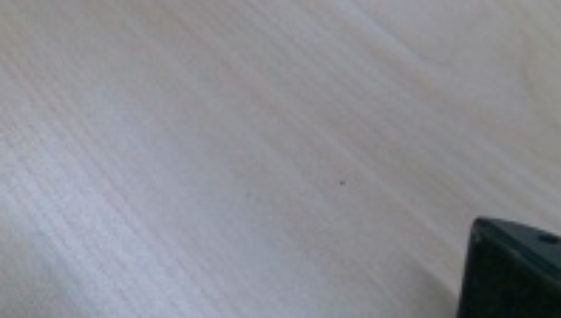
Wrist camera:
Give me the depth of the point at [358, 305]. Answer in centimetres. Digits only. 10.8
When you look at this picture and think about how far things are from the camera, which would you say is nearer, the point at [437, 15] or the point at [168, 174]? point at [168, 174]
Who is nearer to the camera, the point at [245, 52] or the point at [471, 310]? point at [471, 310]
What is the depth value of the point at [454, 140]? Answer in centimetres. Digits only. 13.1
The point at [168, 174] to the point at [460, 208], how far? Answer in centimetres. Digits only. 5.5
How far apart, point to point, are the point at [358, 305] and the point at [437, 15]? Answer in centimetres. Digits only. 7.4
